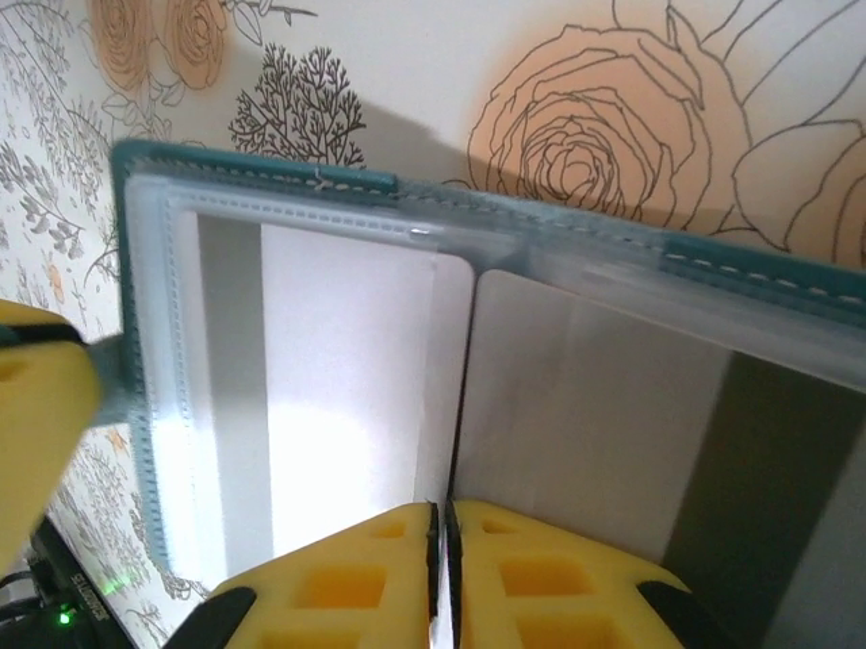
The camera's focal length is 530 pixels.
Which way, up or down in the wrist camera picture, should the jaws move so they point straight at the pale card at column 355, row 394?
Answer: up
The pale card at column 355, row 394 — how far ahead of the fingertips along the approach axis in mm? A rough figure will do.
Answer: 8 millimetres
Sideways, where's the pale card at column 355, row 394 compared to the fingertips in mm? A rough figure will do.
Answer: 15 millimetres to the left
